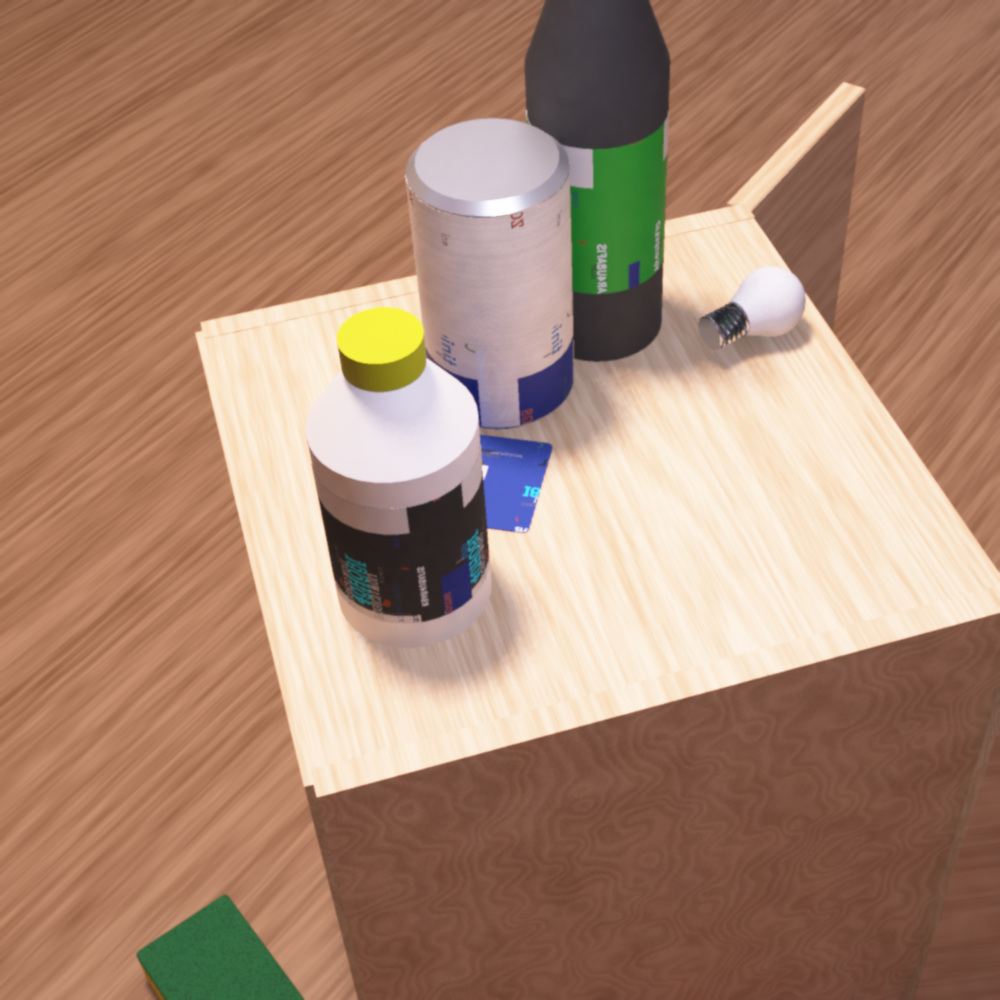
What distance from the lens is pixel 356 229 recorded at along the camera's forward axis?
1.642 meters

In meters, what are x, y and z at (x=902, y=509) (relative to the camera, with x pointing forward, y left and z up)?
(0.645, -0.167, -0.004)

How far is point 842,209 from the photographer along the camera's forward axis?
91.4cm

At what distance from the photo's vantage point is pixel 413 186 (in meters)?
0.617

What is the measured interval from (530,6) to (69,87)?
0.574 m

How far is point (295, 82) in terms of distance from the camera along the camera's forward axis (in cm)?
185.1

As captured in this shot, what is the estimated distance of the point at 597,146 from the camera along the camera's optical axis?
0.634 meters

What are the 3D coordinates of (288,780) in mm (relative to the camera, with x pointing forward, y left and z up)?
(1167, 159, -211)

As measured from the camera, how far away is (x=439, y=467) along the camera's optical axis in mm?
544

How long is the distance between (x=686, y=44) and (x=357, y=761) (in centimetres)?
147.2

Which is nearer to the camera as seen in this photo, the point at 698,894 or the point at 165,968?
the point at 698,894

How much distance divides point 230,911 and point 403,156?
0.949 metres

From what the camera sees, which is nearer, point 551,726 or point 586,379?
point 551,726

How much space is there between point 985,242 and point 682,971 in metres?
1.042

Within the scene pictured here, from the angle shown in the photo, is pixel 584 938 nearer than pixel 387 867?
No

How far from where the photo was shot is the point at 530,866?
63.7 cm

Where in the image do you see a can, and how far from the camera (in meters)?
[496,265], 0.620 meters

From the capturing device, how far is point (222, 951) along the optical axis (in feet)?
3.395

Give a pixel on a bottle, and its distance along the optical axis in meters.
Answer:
(400, 486), 0.543 meters
